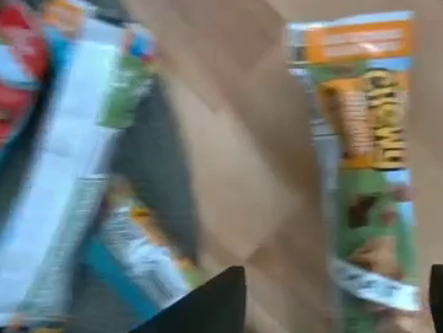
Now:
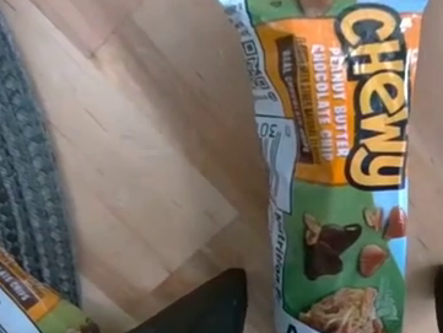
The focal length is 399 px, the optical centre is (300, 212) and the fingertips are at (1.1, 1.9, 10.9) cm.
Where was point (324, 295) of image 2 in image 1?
[360, 241]
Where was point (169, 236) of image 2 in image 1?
[257, 223]
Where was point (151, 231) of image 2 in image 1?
[246, 220]
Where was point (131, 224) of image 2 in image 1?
[235, 216]
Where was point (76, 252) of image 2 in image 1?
[199, 233]
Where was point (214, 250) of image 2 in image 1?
[285, 230]
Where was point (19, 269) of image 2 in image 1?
[167, 241]
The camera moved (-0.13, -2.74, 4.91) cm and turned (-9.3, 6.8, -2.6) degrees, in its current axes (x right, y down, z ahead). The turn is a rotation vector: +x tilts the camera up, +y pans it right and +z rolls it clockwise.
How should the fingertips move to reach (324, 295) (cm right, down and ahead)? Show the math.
Same point in image 1: (360, 241)
Lens distortion: small
Without the rotation = (360, 241) rotated by (9.3, -6.8, 2.6) degrees = (312, 178)
Parallax in y = 178 − 295 = -117 px
Pixels from centre = 178 − 212 = -34 px
Depth = (focal length × move down − pixels from centre × move ahead) ÷ parallax = (399 × (-2.74) − (-34) × 4.91) ÷ (-117) = (-1093.26 − (-166.94)) ÷ (-117) = -926.32 ÷ (-117) = 7.9 cm
Right of the camera = (x − centre x) × depth ÷ focal length = (324 − 300) × 7.9 ÷ 399 = 0.5 cm
Down from the camera = (y − centre y) × depth ÷ focal length = (295 − 212) × 7.9 ÷ 399 = 1.6 cm
Offset = (right, down, depth) − fingertips = (0.5, 1.6, 7.9) − (1.1, 1.9, 10.9) = (-0.6, -0.3, -3.0) cm
If I closed now, would that point be between the fingertips? maybe
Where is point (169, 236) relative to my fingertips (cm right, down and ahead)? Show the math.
Same point in image 1: (257, 223)
Lens distortion: small
Without the rotation = (257, 223) rotated by (9.3, -6.8, 2.6) degrees = (209, 154)
Parallax in y = 154 − 236 = -82 px
Pixels from centre = 154 − 212 = -58 px
Depth = (focal length × move down − pixels from centre × move ahead) ÷ parallax = (399 × (-2.74) − (-58) × 4.91) ÷ (-82) = (-1093.26 − (-284.78)) ÷ (-82) = -808.48 ÷ (-82) = 9.9 cm
Right of the camera = (x − centre x) × depth ÷ focal length = (169 − 300) × 9.9 ÷ 399 = -3.3 cm
Down from the camera = (y − centre y) × depth ÷ focal length = (236 − 212) × 9.9 ÷ 399 = 0.6 cm
Offset = (right, down, depth) − fingertips = (-3.3, 0.6, 9.9) − (1.1, 1.9, 10.9) = (-4.4, -1.3, -1.0) cm
If I closed now, would that point be between the fingertips? maybe
